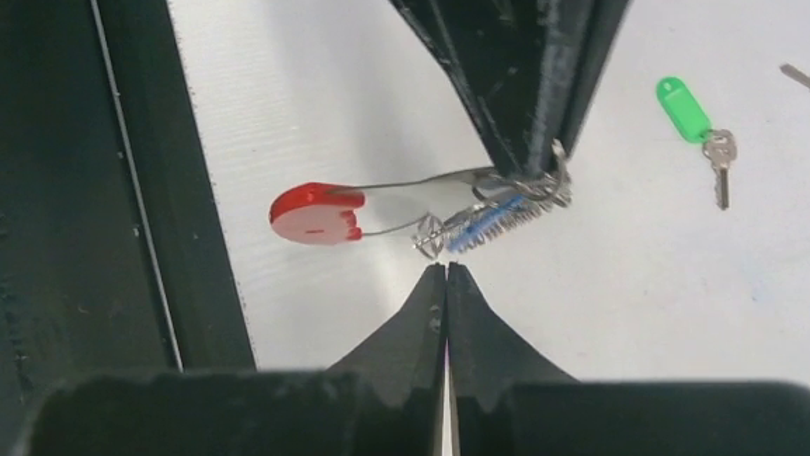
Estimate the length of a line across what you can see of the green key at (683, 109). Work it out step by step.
Physical span ≈ 4.9 cm
Edge pixels: (663, 79), (704, 141)
Span in pixels = sqrt((704 - 663)^2 + (141 - 79)^2) = 74 px
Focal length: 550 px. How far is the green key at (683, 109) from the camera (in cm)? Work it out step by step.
Depth = focal length * physical span / span in pixels = 550 * 4.9 / 74 = 36.4 cm
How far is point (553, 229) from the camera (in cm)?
32.5
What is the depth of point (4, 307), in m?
0.250
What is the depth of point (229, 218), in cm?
28.3
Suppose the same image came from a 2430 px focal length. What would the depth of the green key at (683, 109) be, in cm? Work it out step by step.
Depth = focal length * physical span / span in pixels = 2430 * 4.9 / 74 = 160.9 cm
